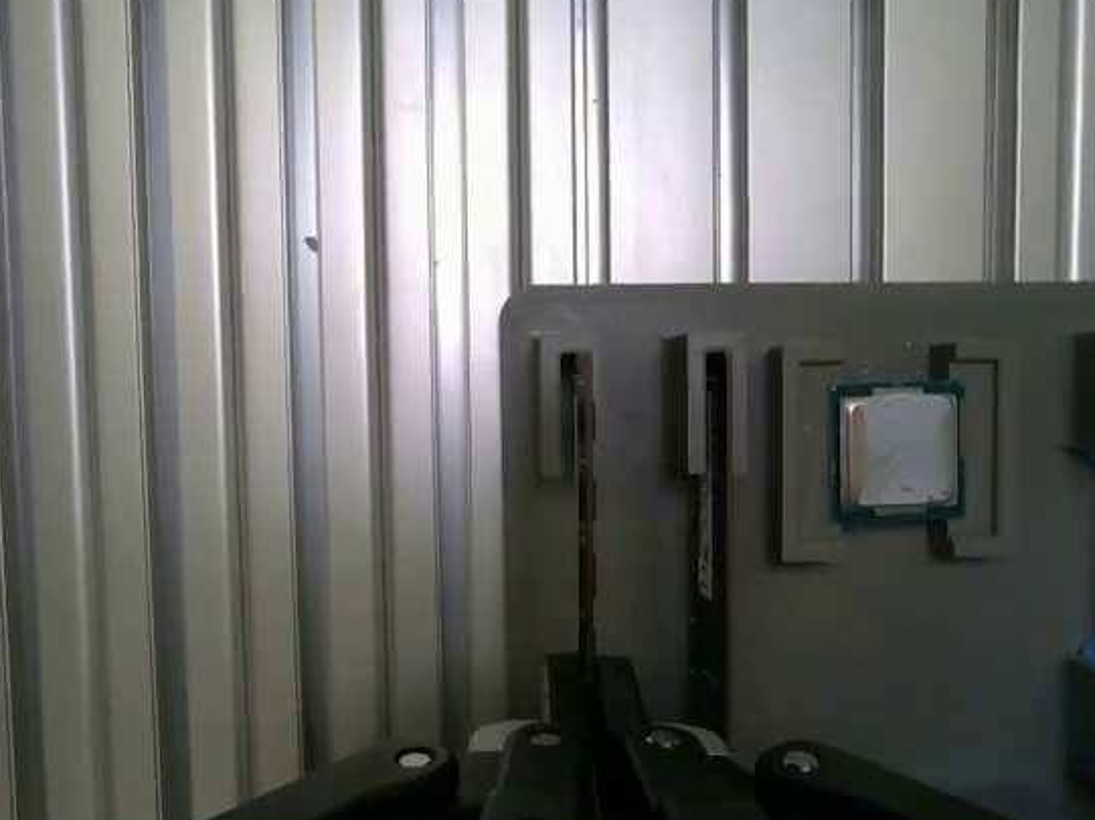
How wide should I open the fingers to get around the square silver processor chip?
Approximately 1.3in
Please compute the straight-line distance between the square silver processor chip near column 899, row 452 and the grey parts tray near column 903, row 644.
Approximately 2.3in
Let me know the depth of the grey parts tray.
Approximately 8.8in
